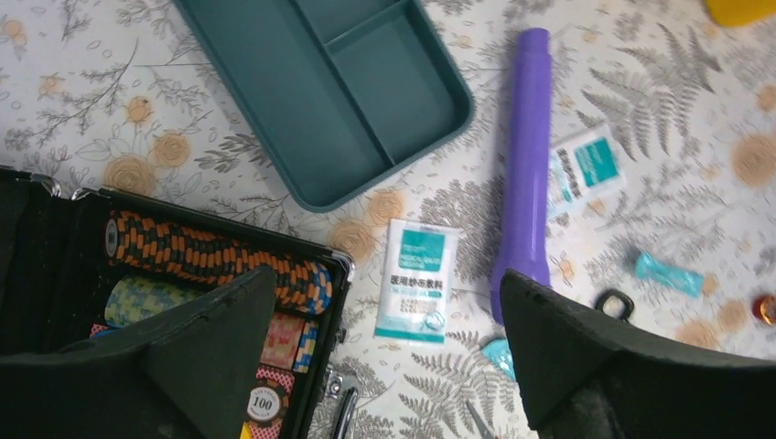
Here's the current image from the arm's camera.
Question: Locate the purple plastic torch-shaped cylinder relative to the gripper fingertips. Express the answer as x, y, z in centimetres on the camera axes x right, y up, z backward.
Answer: (10.5, 2.5, -15.2)

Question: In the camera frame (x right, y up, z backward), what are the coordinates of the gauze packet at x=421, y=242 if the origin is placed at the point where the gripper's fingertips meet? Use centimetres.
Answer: (2.8, 0.3, -17.9)

